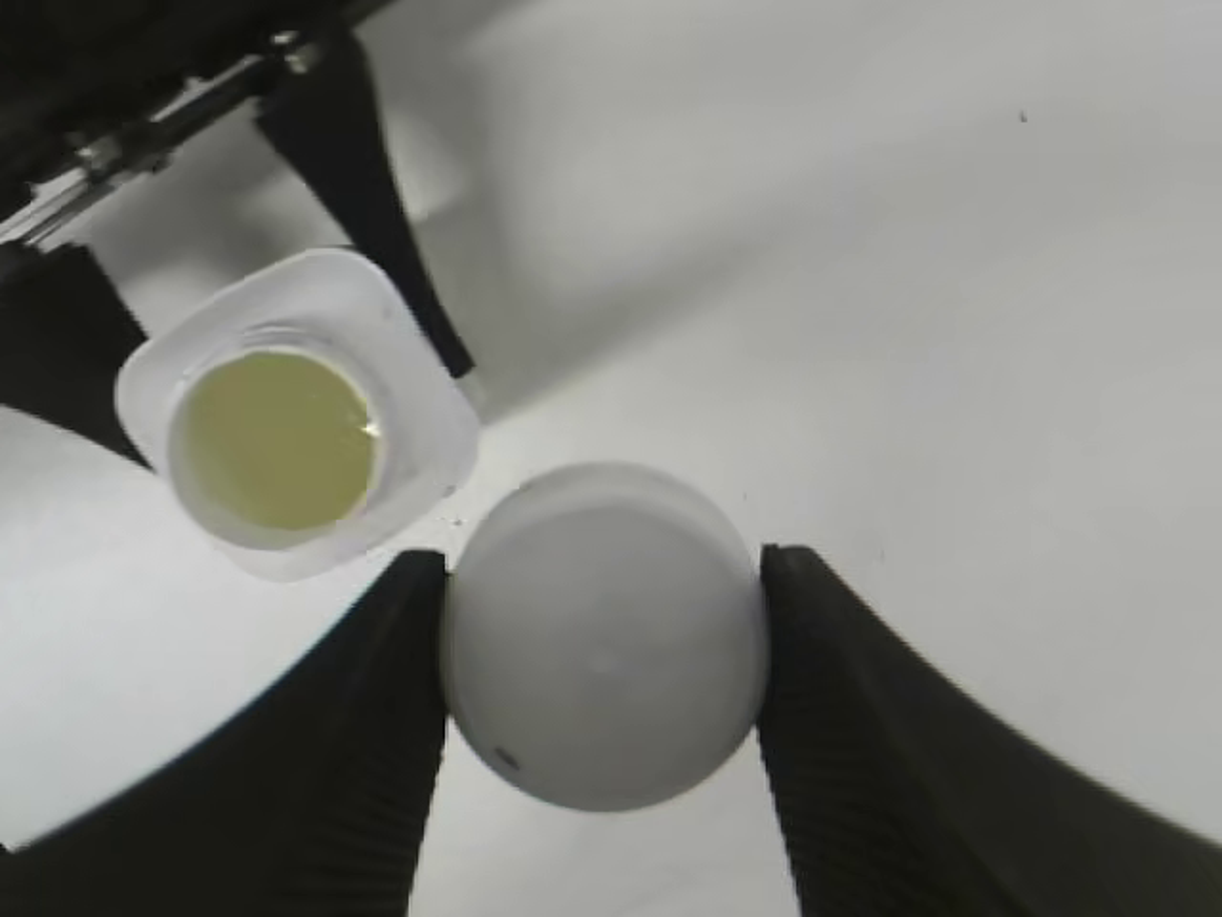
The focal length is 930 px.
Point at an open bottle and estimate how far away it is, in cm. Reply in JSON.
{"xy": [294, 438], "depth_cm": 16.0}
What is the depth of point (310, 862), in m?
0.066
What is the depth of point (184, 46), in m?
0.169
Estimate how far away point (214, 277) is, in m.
0.273
